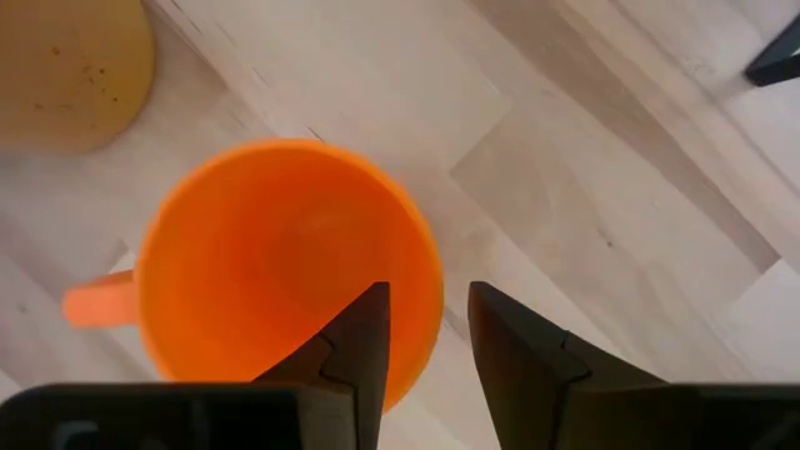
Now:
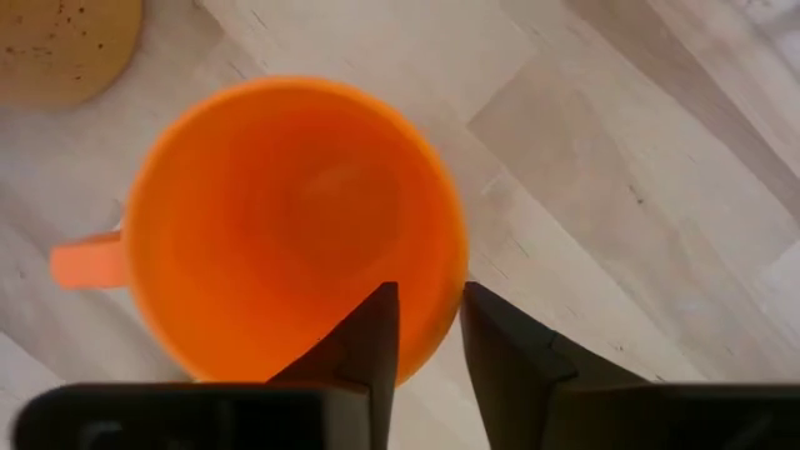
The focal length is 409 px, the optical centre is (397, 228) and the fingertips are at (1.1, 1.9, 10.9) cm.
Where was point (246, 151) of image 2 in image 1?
[246, 199]
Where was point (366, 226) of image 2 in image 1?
[354, 266]
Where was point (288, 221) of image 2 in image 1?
[280, 261]
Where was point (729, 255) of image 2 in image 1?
[694, 294]
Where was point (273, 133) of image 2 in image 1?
[270, 182]
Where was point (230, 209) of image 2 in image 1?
[228, 250]
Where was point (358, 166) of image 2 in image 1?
[347, 211]
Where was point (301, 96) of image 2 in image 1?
[297, 155]
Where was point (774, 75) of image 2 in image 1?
[722, 131]
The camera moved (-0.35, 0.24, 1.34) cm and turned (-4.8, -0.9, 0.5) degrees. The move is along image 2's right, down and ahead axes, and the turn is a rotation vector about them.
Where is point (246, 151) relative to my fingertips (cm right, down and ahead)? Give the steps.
In image 1: (246, 199)
Lens distortion: small
With the camera's turn undone = (246, 199) rotated by (4.8, 0.9, -0.5) degrees = (251, 166)
Parallax in y = 166 - 151 = 15 px
Pixels from centre = 166 - 228 = -62 px
Depth = (focal length * move down - pixels from centre * move ahead) / parallax = (409 * 0.24 - (-62) * 1.34) / 15 = (98.16 - (-83.08)) / 15 = 181.24 / 15 = 12.1 cm
Right of the camera = (x - centre x) * depth / focal length = (246 - 397) * 12.1 / 409 = -4.5 cm
Down from the camera = (y - centre y) * depth / focal length = (151 - 228) * 12.1 / 409 = -2.3 cm
Offset = (right, down, depth) - fingertips = (-4.5, -2.3, 12.1) - (1.1, 1.9, 10.9) = (-5.6, -4.2, 1.2) cm
Would the fingertips close on that exact spot? no
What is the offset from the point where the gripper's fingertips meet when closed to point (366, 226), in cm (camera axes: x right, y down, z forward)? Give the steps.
In image 1: (354, 266)
Lens distortion: small
With the camera's turn undone = (354, 266) rotated by (4.8, 0.9, -0.5) degrees = (361, 232)
Parallax in y = 232 - 226 = 6 px, too small to triangulate
Estimated depth: about 17.6 cm
Right of the camera = (x - centre x) * depth / focal length = (366 - 397) * 17.6 / 409 = -1.3 cm
Down from the camera = (y - centre y) * depth / focal length = (226 - 228) * 17.6 / 409 = -0.1 cm
Offset = (right, down, depth) - fingertips = (-1.3, -0.1, 17.6) - (1.1, 1.9, 10.9) = (-2.4, -2.0, 6.7) cm
Would the fingertips close on that exact spot? no
